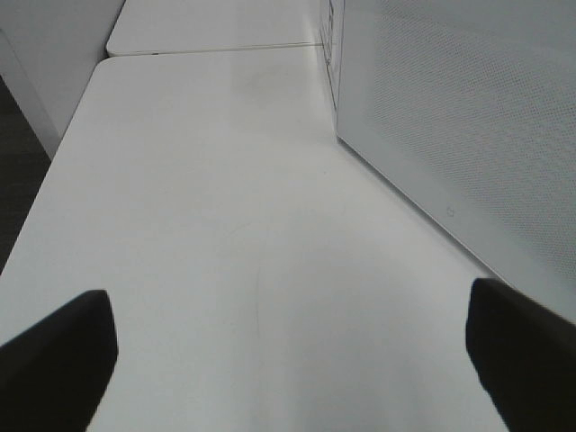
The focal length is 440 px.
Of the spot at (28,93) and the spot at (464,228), the spot at (464,228) is lower.
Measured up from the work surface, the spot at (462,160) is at 10.0 centimetres.
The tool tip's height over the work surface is 25.3 centimetres.
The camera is 36.4 centimetres above the work surface.
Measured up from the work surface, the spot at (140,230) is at 0.0 centimetres.
